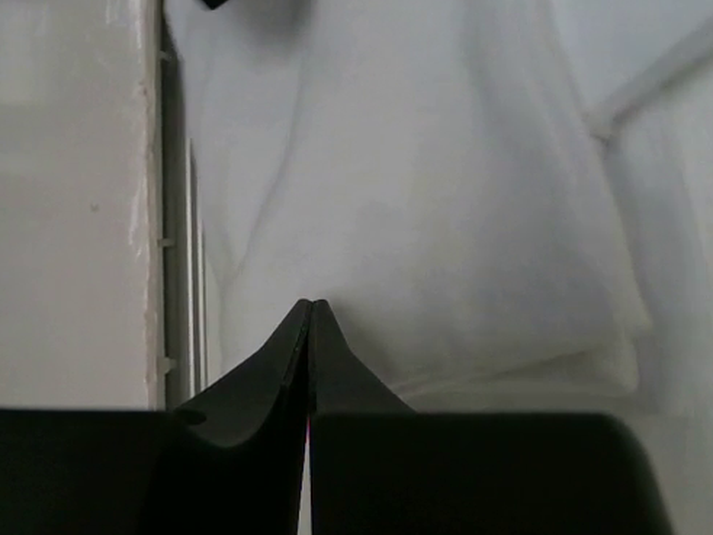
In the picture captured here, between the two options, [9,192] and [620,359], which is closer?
[620,359]

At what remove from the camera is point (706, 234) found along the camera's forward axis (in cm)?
13.6

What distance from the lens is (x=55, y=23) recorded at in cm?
32.0

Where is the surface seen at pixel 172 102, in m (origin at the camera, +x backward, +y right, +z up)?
(-0.264, -0.088, 0.078)

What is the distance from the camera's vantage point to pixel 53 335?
31.6cm

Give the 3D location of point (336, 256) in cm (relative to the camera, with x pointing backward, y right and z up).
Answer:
(-17.1, -0.6, 0.3)

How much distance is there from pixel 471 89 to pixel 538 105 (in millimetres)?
19

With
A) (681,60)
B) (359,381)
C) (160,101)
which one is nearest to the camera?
(359,381)

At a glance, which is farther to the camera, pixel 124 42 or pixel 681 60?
pixel 124 42

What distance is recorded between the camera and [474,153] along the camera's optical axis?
154 millimetres

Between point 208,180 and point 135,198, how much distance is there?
67 mm

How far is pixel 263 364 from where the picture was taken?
0.329ft

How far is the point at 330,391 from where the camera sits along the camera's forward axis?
8.8cm

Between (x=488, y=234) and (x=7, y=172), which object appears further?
(x=7, y=172)

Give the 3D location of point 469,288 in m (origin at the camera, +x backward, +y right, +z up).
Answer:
(-0.152, 0.030, -0.005)

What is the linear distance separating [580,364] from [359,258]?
0.065 m

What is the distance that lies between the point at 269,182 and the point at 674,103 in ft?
0.400

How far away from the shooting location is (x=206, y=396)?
0.282 feet

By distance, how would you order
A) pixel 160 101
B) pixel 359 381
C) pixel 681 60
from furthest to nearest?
1. pixel 160 101
2. pixel 681 60
3. pixel 359 381

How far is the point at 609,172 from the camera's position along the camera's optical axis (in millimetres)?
144

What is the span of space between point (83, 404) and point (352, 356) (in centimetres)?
24.5

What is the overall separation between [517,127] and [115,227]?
20.9 centimetres

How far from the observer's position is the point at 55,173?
31.6 cm
